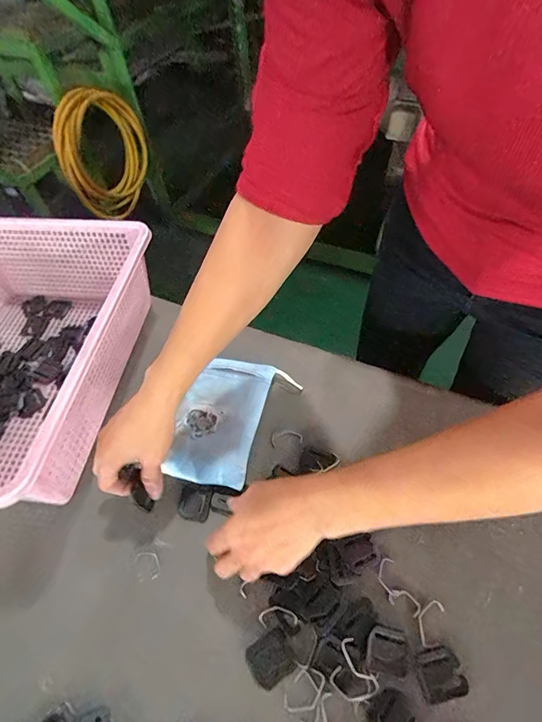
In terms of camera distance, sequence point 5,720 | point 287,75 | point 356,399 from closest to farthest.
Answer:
point 287,75, point 5,720, point 356,399

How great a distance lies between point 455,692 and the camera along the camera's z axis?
0.322 metres

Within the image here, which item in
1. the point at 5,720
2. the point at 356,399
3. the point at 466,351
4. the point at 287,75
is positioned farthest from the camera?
the point at 466,351

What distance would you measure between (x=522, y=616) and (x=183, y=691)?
30.9cm

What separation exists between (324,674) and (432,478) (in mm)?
218

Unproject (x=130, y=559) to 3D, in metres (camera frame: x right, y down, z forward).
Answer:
(-0.145, 0.206, 0.399)

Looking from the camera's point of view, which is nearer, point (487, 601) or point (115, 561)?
point (487, 601)

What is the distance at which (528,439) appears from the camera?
231 mm

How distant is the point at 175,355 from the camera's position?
34.9cm

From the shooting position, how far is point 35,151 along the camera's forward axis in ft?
3.988

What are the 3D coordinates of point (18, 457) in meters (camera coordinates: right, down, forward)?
(-0.310, 0.119, 0.472)

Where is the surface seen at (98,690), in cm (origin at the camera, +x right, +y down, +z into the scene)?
(-15.0, 28.9, 33.6)

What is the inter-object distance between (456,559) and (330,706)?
0.563ft

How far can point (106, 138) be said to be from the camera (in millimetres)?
1391

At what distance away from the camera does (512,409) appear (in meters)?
0.255

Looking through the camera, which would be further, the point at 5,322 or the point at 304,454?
the point at 5,322

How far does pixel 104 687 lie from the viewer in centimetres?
33.7

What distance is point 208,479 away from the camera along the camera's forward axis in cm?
42.2

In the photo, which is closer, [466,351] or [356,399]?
[356,399]

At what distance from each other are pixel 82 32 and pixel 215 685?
187.7 cm

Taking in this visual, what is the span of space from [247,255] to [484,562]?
36.8 cm

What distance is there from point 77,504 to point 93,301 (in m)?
0.325

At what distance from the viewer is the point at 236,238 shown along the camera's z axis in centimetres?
33.0
